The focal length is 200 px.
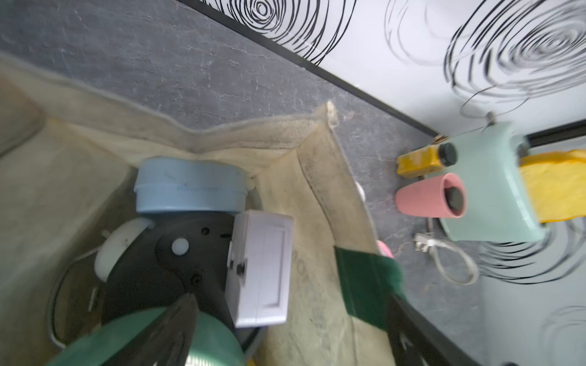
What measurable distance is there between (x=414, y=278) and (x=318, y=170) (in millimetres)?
470

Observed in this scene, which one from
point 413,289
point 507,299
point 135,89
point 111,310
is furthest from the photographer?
point 507,299

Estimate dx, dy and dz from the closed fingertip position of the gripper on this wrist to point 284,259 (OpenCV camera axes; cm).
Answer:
(-0.4, -0.9, 2.7)

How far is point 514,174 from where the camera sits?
0.37 metres

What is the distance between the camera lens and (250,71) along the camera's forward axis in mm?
346

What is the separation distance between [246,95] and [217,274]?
0.886ft

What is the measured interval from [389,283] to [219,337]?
0.340 feet

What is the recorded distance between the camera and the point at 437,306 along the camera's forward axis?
1.531 feet

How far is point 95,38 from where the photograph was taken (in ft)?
0.84

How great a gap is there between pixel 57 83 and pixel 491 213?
1.949 feet

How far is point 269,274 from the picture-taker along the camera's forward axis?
4.65 inches

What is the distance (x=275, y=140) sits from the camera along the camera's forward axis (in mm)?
101

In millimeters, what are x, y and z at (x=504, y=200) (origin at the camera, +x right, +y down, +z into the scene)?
(405, 28, 389)

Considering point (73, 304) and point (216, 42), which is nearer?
point (73, 304)

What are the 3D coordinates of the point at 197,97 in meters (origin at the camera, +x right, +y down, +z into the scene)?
(-0.138, -0.121, 0.302)

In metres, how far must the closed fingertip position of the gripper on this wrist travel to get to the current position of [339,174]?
0.06

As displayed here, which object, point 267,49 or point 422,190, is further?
point 422,190

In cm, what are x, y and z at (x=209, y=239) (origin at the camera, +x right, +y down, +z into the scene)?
(-6.6, 4.1, 16.6)

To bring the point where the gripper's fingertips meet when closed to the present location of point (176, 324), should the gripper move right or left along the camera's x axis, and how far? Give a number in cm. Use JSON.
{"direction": "left", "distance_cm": 4.4}

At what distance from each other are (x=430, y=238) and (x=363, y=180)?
0.19m

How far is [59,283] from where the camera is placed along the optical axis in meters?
0.14

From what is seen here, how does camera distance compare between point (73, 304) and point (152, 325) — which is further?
point (73, 304)

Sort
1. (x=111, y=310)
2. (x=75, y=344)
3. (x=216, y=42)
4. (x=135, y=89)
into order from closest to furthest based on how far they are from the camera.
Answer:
(x=75, y=344), (x=111, y=310), (x=135, y=89), (x=216, y=42)

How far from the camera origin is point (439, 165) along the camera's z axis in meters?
0.40

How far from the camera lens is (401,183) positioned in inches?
18.74

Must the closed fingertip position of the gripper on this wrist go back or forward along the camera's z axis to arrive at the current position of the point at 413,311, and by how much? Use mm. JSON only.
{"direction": "back", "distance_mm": 17}

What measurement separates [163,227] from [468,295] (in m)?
0.71
